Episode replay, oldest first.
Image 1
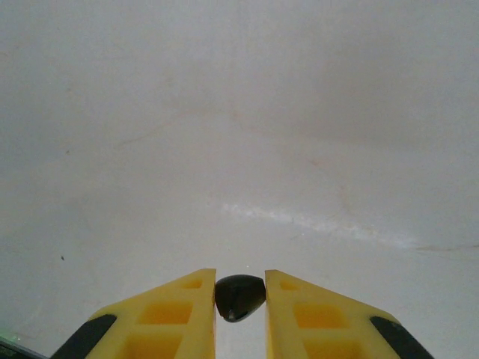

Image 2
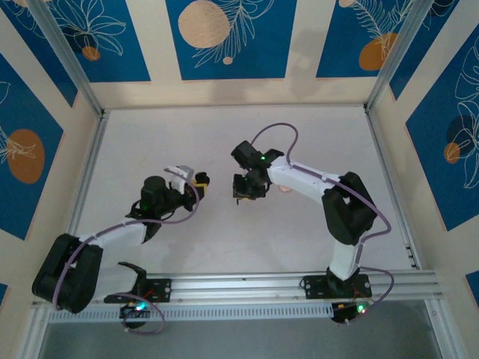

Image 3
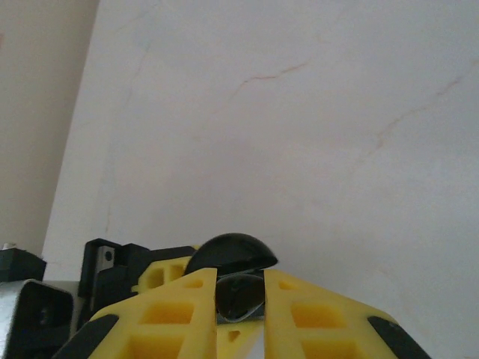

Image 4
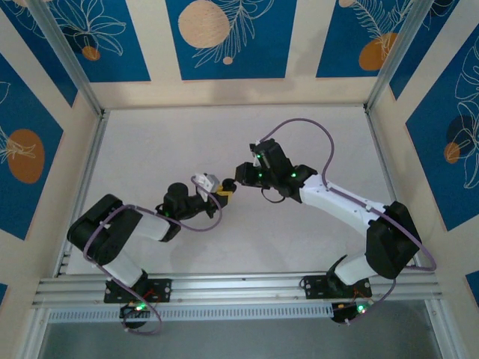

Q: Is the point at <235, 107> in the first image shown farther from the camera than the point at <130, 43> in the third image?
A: No
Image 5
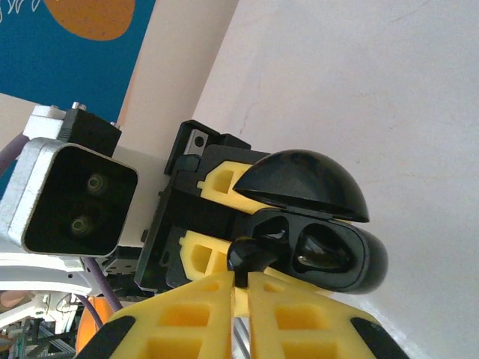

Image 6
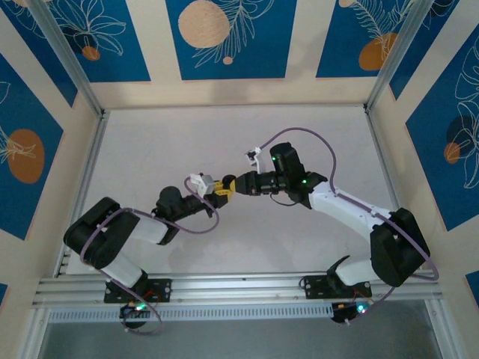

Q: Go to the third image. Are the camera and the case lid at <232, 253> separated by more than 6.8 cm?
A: Yes
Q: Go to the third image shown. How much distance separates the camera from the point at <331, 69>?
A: Roughly 26.4 cm
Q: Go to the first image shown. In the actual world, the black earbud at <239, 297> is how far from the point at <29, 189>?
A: Roughly 21.1 cm
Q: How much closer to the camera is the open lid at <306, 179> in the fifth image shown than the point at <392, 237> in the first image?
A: 5.6 cm
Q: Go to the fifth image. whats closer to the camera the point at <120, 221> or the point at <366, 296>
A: The point at <120, 221>
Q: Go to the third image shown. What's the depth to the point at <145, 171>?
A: Roughly 40.1 cm
